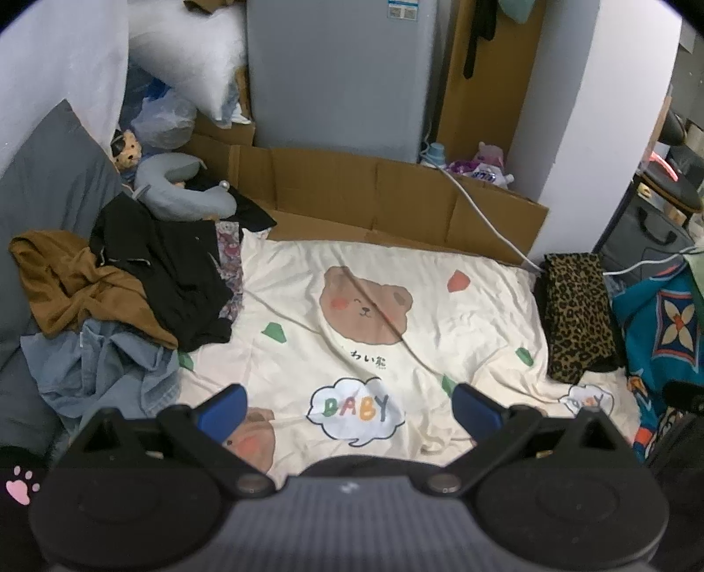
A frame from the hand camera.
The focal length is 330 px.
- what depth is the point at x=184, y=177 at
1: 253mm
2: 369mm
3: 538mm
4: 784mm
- 4
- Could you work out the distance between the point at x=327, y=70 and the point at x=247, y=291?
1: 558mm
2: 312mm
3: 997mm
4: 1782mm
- 1
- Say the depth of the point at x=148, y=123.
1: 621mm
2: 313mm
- 1
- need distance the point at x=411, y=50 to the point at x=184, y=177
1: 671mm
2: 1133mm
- 1
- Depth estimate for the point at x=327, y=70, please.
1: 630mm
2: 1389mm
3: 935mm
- 1
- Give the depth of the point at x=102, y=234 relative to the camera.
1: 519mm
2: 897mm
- 1
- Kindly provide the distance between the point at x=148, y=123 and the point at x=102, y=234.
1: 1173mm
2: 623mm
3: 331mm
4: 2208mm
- 3
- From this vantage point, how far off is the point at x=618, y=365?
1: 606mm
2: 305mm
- 1
